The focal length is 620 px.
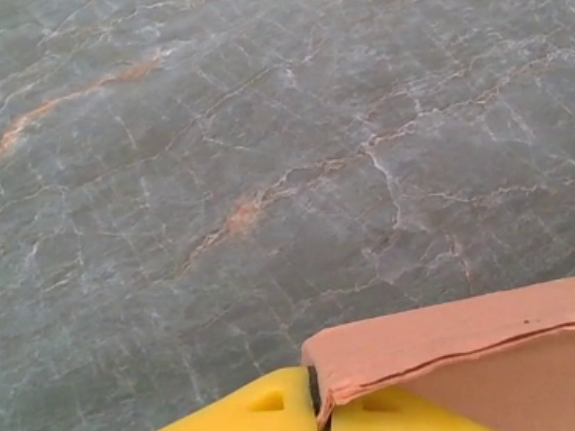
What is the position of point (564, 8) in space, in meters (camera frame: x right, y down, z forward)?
(0.147, -0.109, 0.311)

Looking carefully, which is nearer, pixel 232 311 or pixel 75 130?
pixel 232 311

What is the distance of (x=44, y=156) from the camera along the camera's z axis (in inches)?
10.57

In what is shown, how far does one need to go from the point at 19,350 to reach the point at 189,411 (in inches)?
2.57

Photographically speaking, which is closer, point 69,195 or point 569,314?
point 569,314

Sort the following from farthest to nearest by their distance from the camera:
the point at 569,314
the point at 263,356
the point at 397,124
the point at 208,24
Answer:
the point at 208,24 > the point at 397,124 > the point at 263,356 > the point at 569,314

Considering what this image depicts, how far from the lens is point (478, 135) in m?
0.267

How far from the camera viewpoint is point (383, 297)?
8.94 inches

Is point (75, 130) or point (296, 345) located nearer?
point (296, 345)

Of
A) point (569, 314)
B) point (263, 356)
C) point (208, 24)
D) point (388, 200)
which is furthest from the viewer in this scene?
point (208, 24)

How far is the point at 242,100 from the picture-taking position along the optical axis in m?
0.283

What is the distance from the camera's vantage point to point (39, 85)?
29.2cm

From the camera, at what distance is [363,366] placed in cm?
8.3

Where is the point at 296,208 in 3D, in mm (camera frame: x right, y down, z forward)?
(4, -3, 250)

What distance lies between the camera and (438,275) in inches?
9.10

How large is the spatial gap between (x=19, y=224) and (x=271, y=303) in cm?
10.7

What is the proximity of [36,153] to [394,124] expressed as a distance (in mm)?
157

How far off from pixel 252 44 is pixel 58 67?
0.094m

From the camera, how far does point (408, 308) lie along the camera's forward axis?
8.83 inches

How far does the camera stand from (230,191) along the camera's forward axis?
255 millimetres

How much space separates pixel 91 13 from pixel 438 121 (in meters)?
0.188

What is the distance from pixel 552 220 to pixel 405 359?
7.20 inches

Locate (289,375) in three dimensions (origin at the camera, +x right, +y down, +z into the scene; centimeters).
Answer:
(0.0, 2.3, 9.0)
